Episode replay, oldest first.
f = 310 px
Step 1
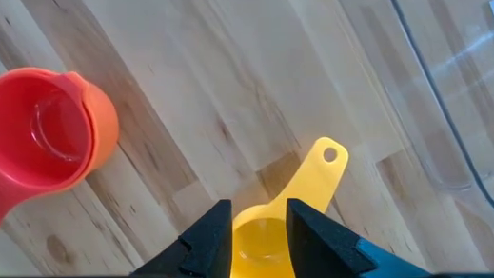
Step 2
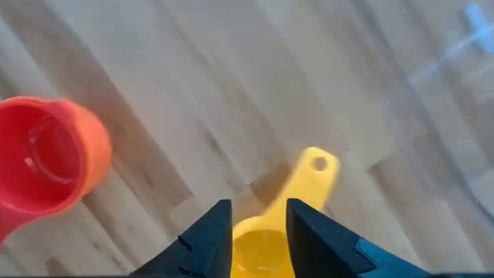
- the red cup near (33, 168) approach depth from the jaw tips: 0.139 m
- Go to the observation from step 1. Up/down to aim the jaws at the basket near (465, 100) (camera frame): up
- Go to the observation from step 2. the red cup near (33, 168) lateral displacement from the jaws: 0.178 m left
